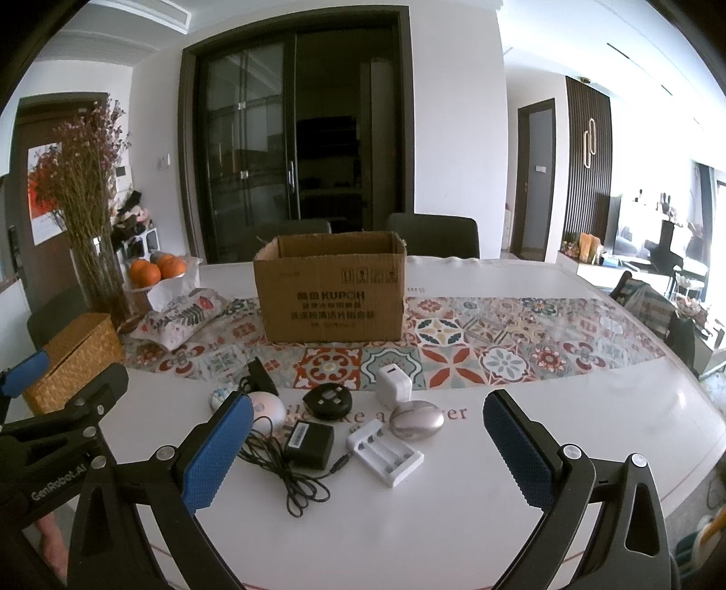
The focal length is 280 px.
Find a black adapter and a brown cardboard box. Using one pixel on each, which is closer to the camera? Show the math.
Black adapter: at (308, 447), depth ≈ 24.9 cm
Brown cardboard box: at (323, 287), depth ≈ 41.0 cm
Comparison: 24.9 < 41.0
Closer to the camera: black adapter
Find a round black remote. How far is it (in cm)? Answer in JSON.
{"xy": [329, 400], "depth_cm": 31.6}
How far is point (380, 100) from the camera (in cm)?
143.4
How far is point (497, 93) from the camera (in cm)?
117.9
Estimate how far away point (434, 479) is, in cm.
24.4
